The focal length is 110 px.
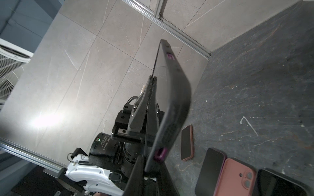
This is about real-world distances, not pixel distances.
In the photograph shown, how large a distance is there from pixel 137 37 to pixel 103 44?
213mm

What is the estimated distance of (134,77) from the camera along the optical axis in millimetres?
710

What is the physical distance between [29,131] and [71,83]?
0.334 meters

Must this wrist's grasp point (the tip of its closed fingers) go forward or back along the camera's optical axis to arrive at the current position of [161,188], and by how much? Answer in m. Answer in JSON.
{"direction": "back", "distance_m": 0.034}

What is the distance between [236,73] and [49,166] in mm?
1032

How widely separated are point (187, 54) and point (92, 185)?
82.4 cm

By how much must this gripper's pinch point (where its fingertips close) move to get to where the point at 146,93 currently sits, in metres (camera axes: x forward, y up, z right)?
(0.066, 0.057, -0.004)

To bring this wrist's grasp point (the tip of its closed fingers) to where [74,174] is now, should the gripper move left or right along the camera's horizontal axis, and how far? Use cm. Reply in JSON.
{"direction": "left", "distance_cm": 22.1}

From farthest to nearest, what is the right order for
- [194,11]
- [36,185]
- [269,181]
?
1. [36,185]
2. [194,11]
3. [269,181]

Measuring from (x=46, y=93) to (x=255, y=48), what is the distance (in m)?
1.023

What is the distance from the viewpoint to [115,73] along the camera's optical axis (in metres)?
0.691

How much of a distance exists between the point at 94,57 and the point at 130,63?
22.1cm

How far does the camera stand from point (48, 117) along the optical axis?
63.1cm

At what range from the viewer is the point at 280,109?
260 millimetres

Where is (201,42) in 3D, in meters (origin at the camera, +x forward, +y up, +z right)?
(0.731, 0.347, 0.339)

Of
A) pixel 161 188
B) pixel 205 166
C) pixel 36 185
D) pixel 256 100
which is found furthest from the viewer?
pixel 36 185

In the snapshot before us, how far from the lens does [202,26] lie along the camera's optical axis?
2.024 feet

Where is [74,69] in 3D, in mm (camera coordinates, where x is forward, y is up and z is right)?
(655, 159, -450)

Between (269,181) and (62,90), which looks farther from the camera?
(62,90)

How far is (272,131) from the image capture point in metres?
0.254

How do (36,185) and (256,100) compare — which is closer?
(256,100)

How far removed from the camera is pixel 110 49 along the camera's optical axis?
687mm

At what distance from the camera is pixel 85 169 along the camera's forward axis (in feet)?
1.005

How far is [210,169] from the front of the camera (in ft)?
1.134

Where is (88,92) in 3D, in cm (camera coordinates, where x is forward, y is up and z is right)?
(66.6, 3.1, -37.3)

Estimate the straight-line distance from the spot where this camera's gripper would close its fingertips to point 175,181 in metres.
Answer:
0.485

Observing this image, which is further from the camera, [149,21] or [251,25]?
[149,21]
